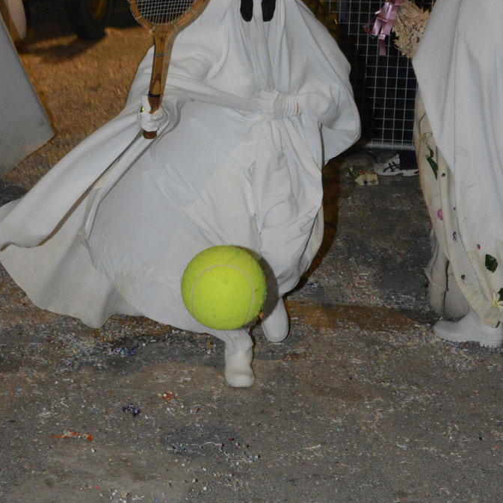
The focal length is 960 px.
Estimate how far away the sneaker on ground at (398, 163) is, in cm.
692.6
